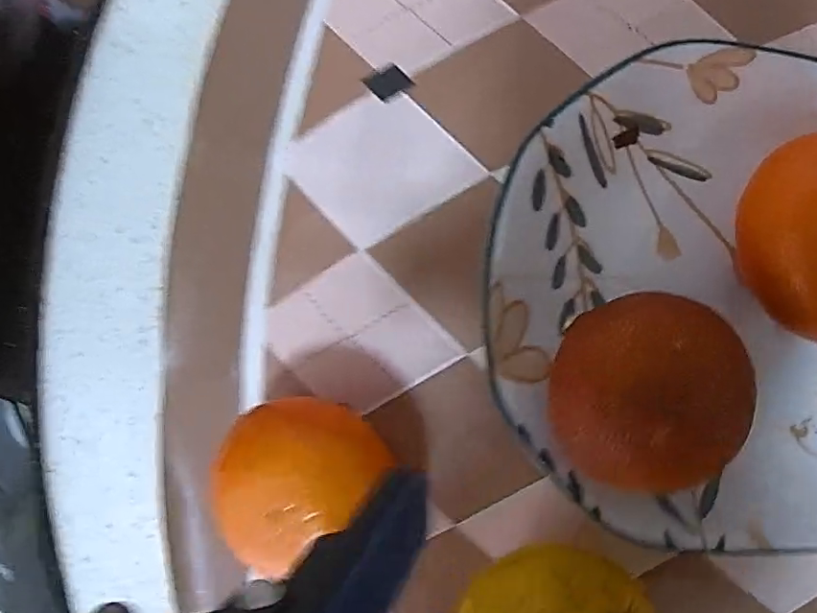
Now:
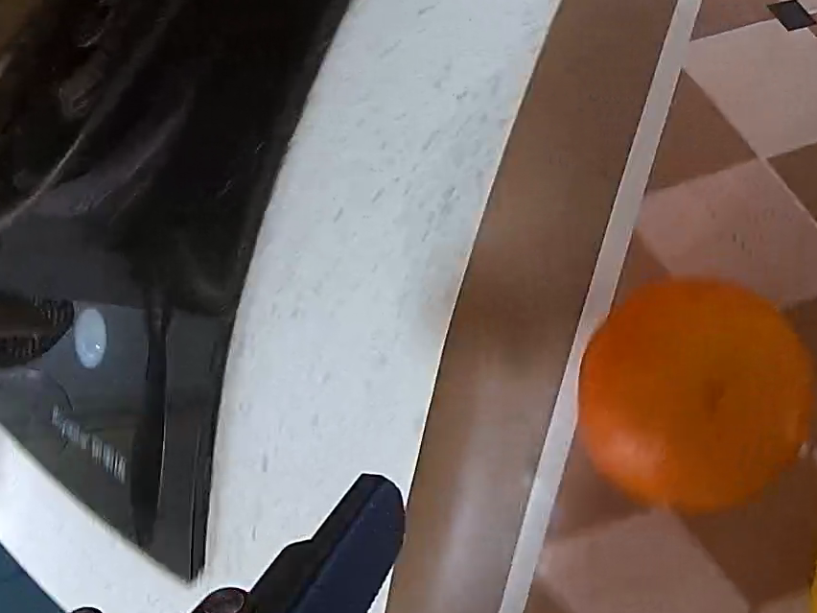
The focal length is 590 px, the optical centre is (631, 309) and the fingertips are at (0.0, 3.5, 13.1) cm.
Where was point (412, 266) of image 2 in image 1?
[131, 395]
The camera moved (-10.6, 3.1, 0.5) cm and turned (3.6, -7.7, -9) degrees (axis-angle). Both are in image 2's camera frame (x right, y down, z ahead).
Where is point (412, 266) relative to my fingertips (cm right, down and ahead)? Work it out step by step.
Same point in image 1: (131, 395)
Lens distortion: too large to triangulate
Depth by eye ≈ 18.9 cm
Right of the camera ≈ -7.4 cm
Down from the camera ≈ -1.5 cm
From the fingertips = (right, down, depth) − fingertips = (-7.4, -1.5, 18.9) − (0.0, 3.5, 13.1) = (-7.4, -5.0, 5.8) cm
Between the fingers? no
